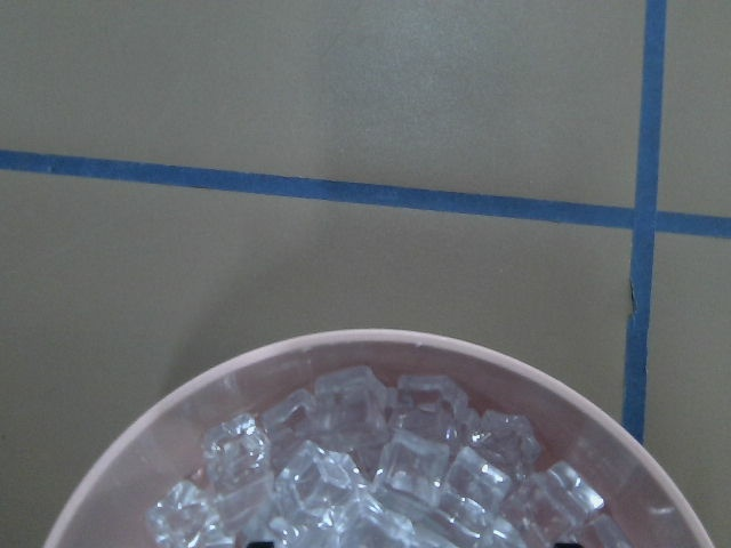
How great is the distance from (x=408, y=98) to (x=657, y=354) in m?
0.167

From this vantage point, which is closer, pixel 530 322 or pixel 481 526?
pixel 481 526

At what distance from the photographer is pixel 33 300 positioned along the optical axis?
10.06 inches

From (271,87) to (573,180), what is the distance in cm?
15.4

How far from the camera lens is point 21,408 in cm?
25.0

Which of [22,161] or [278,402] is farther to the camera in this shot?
[22,161]

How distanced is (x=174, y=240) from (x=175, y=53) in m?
0.096

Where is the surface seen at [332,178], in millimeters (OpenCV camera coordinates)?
(-16, -45, 255)

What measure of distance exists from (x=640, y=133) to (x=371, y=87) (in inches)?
5.14

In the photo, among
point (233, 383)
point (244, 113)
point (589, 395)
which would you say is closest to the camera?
point (233, 383)

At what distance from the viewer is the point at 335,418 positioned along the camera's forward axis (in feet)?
0.642

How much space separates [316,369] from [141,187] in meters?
0.141

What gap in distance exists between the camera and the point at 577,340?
0.796 feet

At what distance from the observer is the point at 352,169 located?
255 millimetres

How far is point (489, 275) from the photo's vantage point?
24.7 centimetres

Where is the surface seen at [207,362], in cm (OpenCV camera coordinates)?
(-7.5, 4.2, 24.9)

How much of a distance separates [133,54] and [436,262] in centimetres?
18.5

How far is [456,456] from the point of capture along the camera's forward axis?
189mm

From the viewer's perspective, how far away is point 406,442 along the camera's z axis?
0.613 ft

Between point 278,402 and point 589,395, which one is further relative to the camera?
point 589,395

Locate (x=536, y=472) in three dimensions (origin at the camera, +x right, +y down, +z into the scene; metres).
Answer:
(0.061, 0.072, 0.190)

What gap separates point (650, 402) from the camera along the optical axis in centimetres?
23.9

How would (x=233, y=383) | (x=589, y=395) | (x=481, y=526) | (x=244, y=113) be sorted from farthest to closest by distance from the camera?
(x=244, y=113)
(x=589, y=395)
(x=481, y=526)
(x=233, y=383)
